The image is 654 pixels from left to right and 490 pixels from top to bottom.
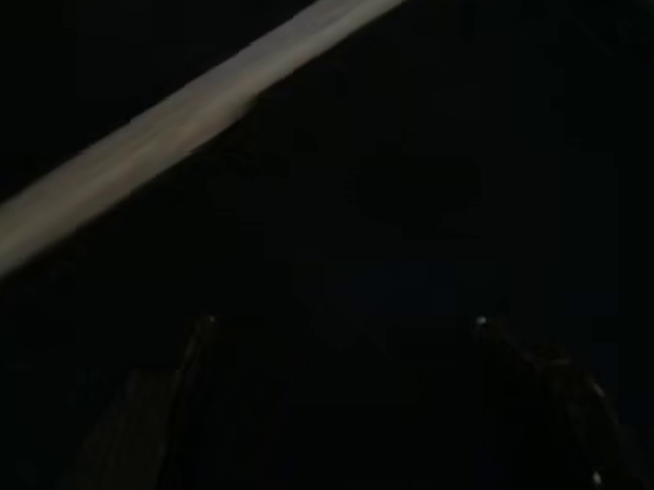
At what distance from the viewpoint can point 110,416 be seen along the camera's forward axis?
0.07 meters

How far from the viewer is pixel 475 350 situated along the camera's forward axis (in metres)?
0.11

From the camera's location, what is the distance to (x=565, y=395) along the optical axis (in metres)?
0.07

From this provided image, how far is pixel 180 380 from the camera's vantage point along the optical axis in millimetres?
80
